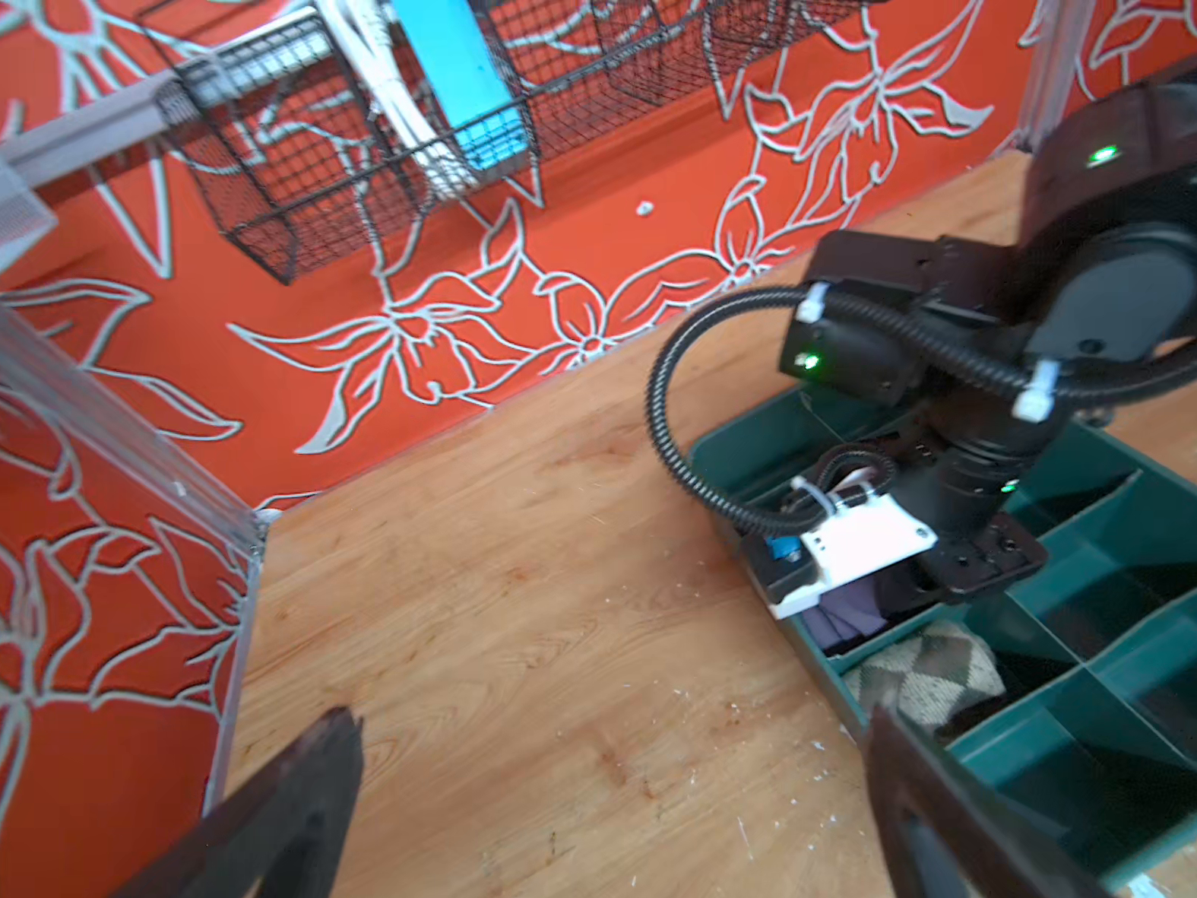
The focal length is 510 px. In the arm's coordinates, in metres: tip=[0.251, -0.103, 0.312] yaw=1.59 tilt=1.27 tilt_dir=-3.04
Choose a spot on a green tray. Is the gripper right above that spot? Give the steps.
Green tray: pixel (1158, 644)
Spot straight below the gripper: below the picture
Error right in the picture ≈ 0.280 m
Error up in the picture ≈ 0.109 m
Picture right, in the arm's axes = (cos(yaw), sin(yaw)) = (cos(1.59), sin(1.59)) = (-0.019, 1.000)
Picture up, in the arm's axes = (-sin(yaw), cos(yaw)) = (-1.000, -0.019)
Move = error right · picture right + error up · picture up = 0.280 · (-0.019, 1.000) + 0.109 · (-1.000, -0.019) = (-0.114, 0.278) m
New position = tip + move = (0.251, -0.103) + (-0.114, 0.278) = (0.137, 0.175) m
Length of the move = √((-0.114)² + 0.278²) = 0.300 m
Lined up (within 0.02 m)? 0.300 ≥ 0.02, so no
